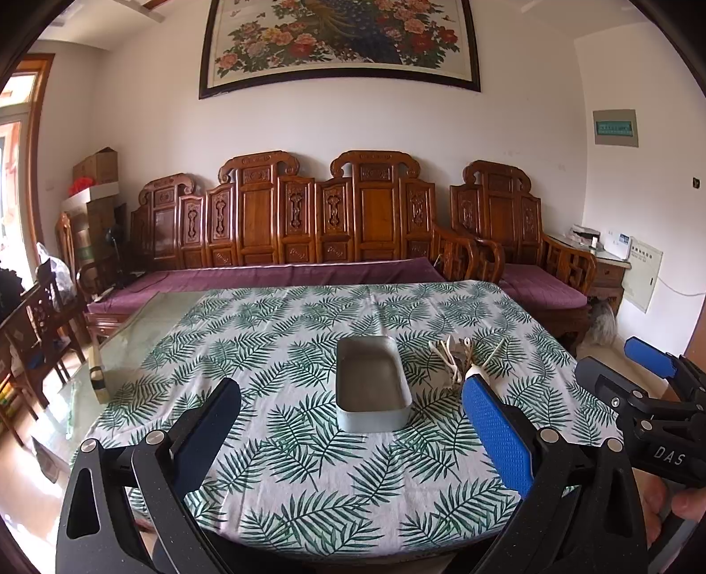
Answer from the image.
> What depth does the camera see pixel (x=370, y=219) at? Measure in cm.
154.0cm.
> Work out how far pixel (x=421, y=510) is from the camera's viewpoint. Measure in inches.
10.3in.
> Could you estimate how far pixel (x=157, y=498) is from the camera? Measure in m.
0.039m.
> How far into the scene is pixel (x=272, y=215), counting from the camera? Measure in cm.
152.6cm.
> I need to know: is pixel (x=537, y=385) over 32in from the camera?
Nope.
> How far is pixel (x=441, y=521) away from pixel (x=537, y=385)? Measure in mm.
368mm.
